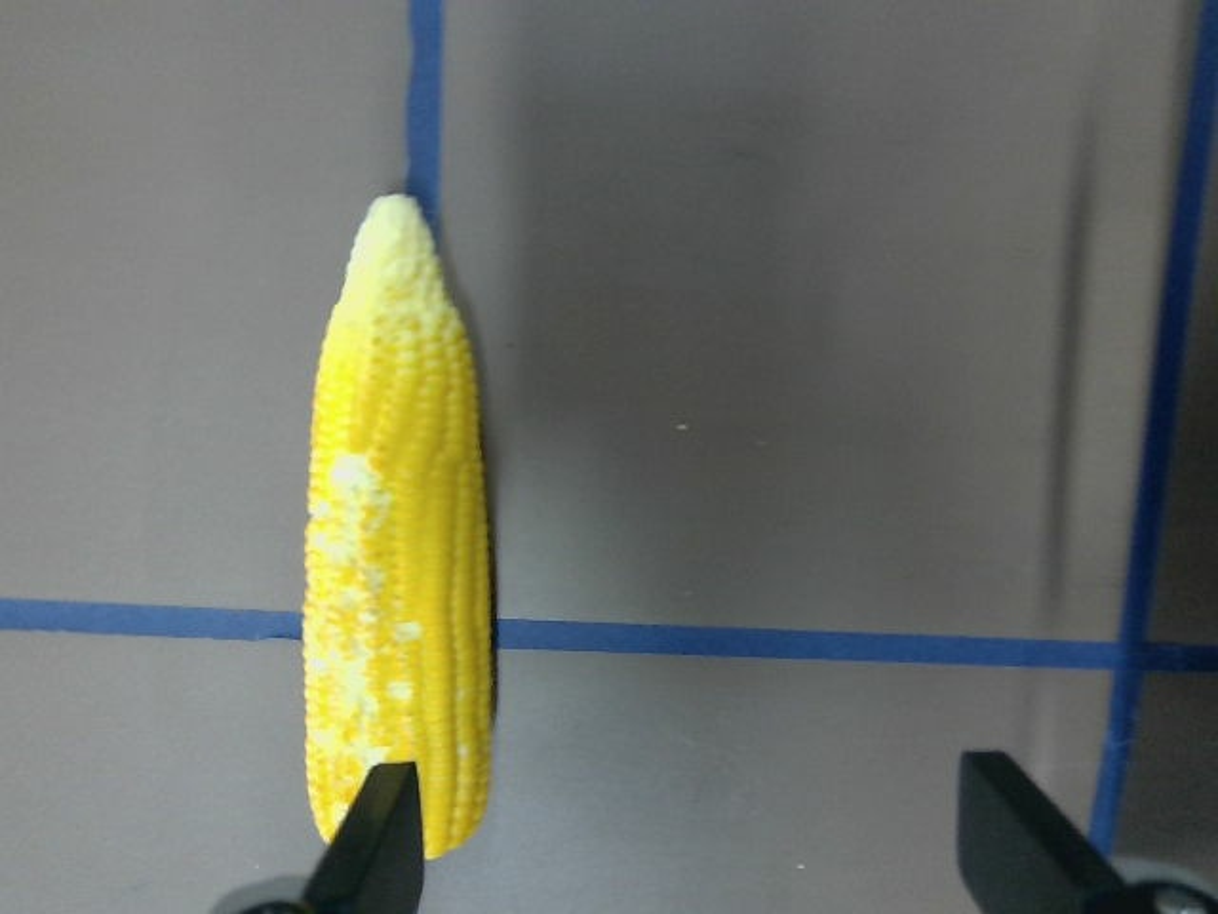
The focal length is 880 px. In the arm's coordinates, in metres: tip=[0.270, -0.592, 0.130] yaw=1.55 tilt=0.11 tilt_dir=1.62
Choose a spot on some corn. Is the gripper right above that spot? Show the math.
Corn: pixel (394, 537)
Spot straight below the gripper: (613, 595)
Gap right in the image ≈ -0.062 m
Gap up in the image ≈ 0.032 m
Image right, in the arm's axes = (cos(yaw), sin(yaw)) = (cos(1.55), sin(1.55)) = (0.021, 1.000)
Image up, in the arm's axes = (-sin(yaw), cos(yaw)) = (-1.000, 0.021)
Move = gap right × image right + gap up × image up = -0.062 × (0.021, 1.000) + 0.032 × (-1.000, 0.021) = (-0.033, -0.061) m
New position = tip + move = (0.270, -0.592) + (-0.033, -0.061) = (0.237, -0.653) m
Distance to move = √((-0.033)² + (-0.061)²) = 0.069 m
Lined up (within 0.02 m)? 0.069 ≥ 0.02, so no
